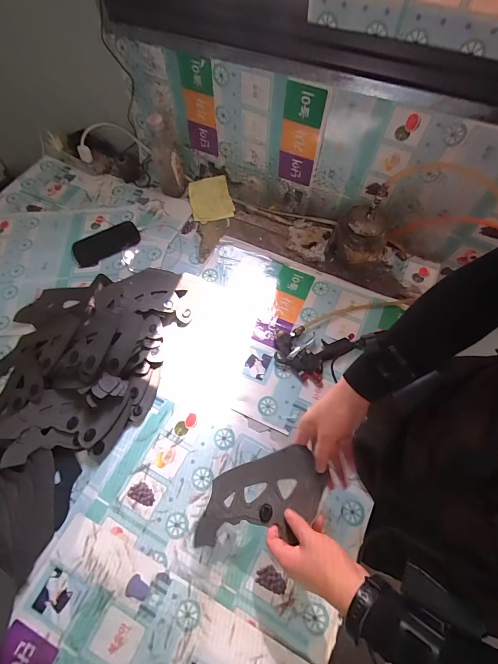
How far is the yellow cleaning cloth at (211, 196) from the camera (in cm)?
88.2
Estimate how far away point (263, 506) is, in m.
0.489
